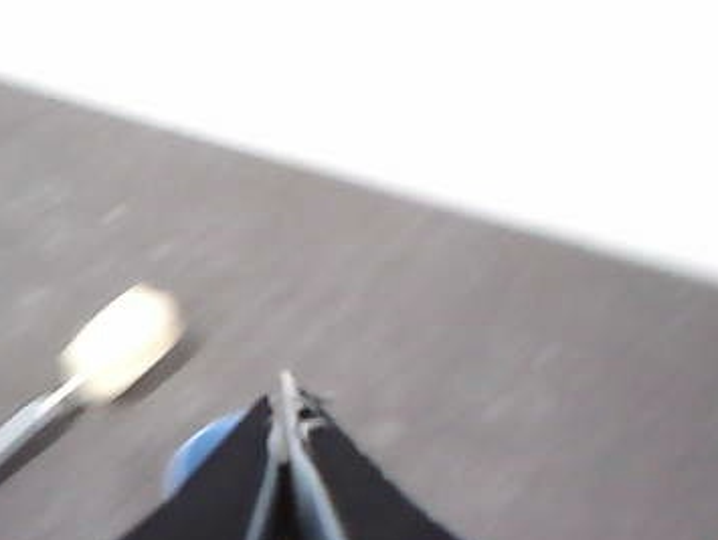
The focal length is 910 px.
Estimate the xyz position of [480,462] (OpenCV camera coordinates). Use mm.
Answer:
(80, 128, 623)

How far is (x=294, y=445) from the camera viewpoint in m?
0.112

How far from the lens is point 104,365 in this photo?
616 mm

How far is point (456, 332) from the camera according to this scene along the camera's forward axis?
28.96 inches

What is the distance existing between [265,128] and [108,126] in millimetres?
185

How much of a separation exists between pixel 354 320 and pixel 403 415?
0.110m

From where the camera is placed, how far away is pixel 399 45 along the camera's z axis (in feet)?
2.748

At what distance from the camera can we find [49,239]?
0.787m

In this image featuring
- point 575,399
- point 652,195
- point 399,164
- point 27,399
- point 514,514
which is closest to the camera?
point 514,514

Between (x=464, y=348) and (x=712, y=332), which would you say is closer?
(x=464, y=348)

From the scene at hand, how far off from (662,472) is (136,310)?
37.3 centimetres

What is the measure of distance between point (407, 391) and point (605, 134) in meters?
0.306

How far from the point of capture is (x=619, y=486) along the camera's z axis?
2.021ft

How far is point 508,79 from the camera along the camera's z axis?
0.818m

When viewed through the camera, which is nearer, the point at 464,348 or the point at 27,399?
the point at 27,399

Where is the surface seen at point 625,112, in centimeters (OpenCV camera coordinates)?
(22.6, -13.5, 79.4)

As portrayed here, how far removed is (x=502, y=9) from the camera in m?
0.784

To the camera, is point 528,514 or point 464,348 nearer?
point 528,514

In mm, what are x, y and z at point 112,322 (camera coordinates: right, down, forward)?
(-174, 37, 633)

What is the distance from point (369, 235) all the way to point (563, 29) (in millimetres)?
244

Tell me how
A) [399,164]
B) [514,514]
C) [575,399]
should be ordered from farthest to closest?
1. [399,164]
2. [575,399]
3. [514,514]

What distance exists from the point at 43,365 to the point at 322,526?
23.96 inches

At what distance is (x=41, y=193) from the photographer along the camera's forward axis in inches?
33.50
